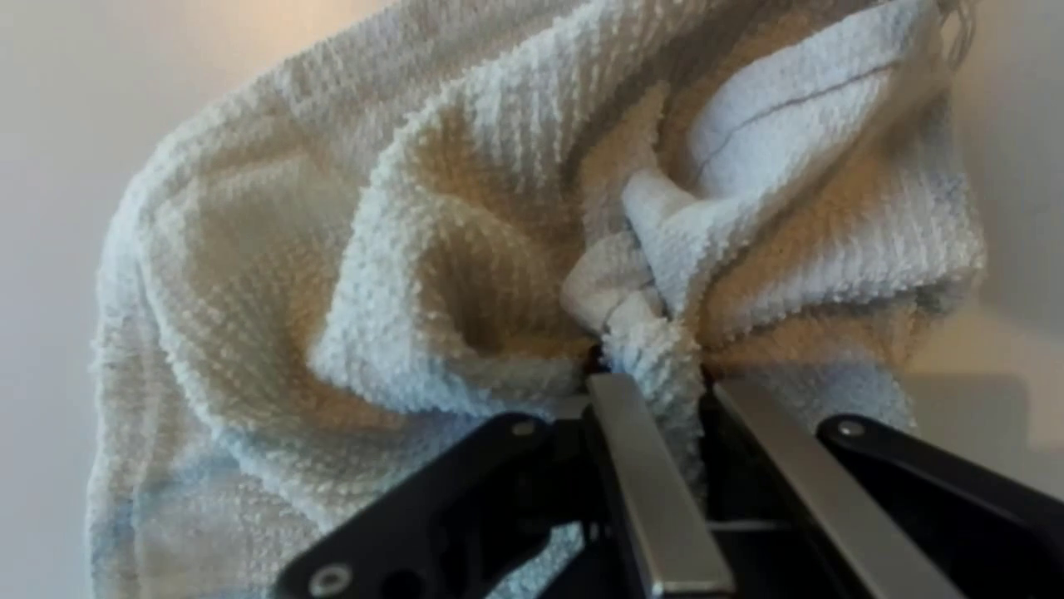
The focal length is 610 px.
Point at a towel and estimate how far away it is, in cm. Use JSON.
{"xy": [519, 181], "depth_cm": 14.0}
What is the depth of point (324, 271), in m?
0.15
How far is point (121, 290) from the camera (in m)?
0.16
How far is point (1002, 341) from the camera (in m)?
0.18
